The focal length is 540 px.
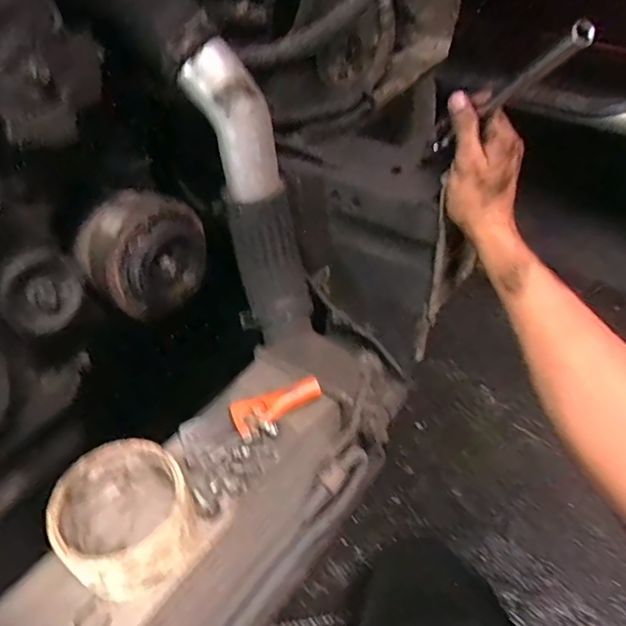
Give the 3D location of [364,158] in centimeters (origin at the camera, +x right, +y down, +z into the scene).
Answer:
(5.6, -16.7, 57.8)

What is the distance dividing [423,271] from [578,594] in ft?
2.100

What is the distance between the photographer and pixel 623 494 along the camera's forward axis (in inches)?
14.78

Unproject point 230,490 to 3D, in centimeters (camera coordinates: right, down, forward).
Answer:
(-6.3, 13.4, 40.6)

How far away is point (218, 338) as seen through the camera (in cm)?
59.0

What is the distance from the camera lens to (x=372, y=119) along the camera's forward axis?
0.649 meters

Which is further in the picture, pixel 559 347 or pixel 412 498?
pixel 412 498

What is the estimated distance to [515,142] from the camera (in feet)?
1.510

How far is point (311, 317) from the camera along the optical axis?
0.584m

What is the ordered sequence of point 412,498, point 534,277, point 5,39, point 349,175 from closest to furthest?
point 5,39 < point 534,277 < point 349,175 < point 412,498

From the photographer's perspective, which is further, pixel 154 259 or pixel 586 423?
pixel 154 259

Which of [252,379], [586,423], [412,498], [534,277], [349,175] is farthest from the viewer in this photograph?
[412,498]

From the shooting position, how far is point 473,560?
34.23 inches

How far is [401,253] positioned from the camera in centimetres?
55.6

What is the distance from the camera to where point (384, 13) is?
25.42 inches

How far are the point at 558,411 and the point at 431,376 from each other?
64.4cm

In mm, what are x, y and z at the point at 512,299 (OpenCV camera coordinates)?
(171, -11, 461)

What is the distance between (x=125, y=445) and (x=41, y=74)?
0.888ft

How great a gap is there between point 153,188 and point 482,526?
0.780 m

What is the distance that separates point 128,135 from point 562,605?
0.897 metres

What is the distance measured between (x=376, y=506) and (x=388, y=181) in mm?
620

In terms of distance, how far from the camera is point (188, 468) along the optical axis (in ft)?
1.371

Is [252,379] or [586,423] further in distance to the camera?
[252,379]
